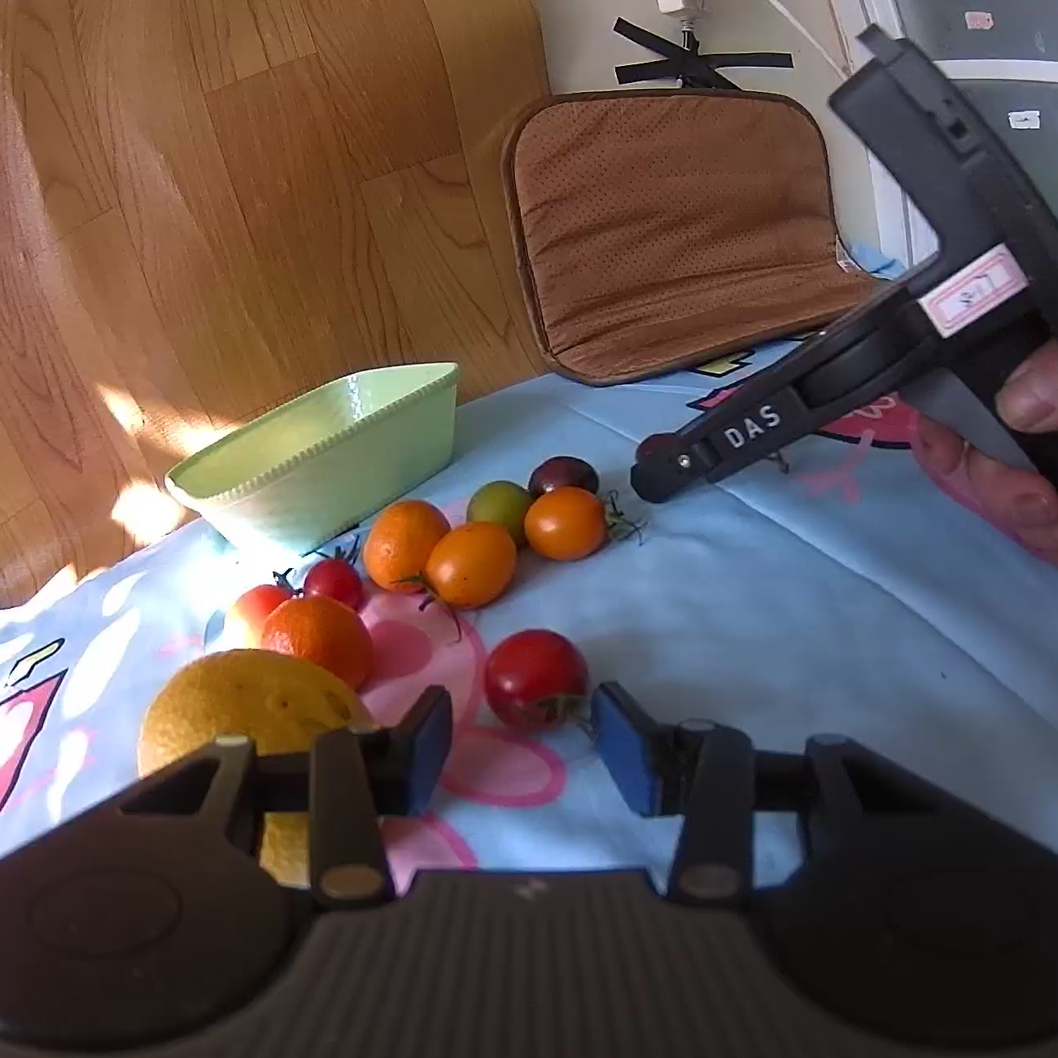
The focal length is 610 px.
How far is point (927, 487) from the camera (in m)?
0.209
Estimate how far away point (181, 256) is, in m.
0.361
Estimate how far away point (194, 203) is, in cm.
34.3
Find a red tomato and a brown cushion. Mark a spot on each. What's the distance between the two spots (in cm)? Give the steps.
Red tomato: at (536, 674), depth ~ 15.5 cm
Brown cushion: at (676, 225), depth ~ 48.5 cm
Offset across the image ~ 36.0 cm
Depth offset = 48.5 - 15.5 = 33.0 cm
Straight-line distance = sqrt(offset across the image**2 + depth offset**2) = sqrt(36.0**2 + 33.0**2) = 48.8 cm
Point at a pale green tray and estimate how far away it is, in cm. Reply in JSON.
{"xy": [323, 461], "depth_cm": 28.6}
